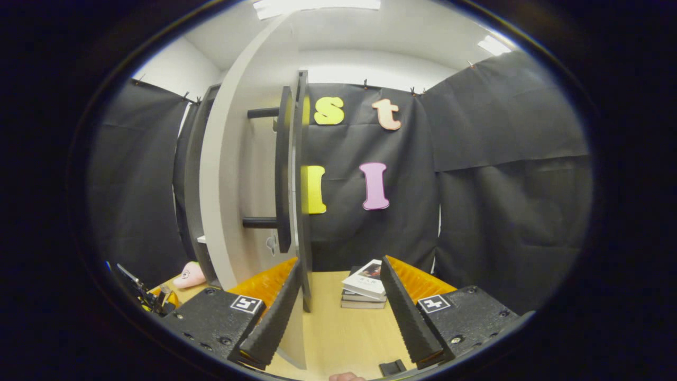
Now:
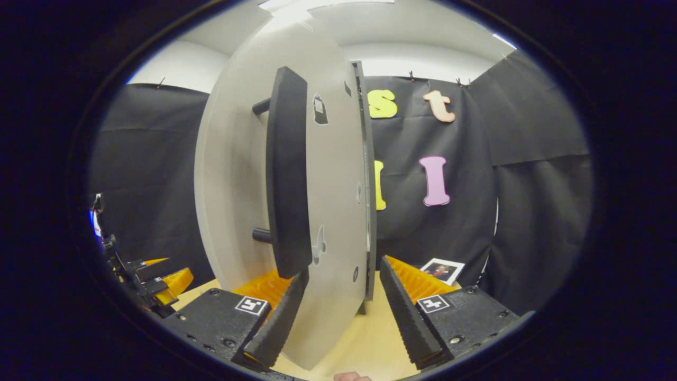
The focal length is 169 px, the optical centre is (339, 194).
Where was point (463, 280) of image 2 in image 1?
hidden
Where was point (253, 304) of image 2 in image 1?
on the gripper
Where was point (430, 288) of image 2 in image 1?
on the gripper
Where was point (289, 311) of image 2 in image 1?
on the gripper
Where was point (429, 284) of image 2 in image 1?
on the gripper
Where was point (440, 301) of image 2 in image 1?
on the gripper
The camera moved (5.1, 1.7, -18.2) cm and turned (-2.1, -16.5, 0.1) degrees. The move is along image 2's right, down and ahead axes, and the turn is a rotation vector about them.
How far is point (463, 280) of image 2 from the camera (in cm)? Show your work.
In image 1: hidden, so can't triangulate
Estimated depth ~ 80.1 cm
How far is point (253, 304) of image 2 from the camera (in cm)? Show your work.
In image 1: it moves with the camera, so can't triangulate
Estimated depth ~ 6.4 cm
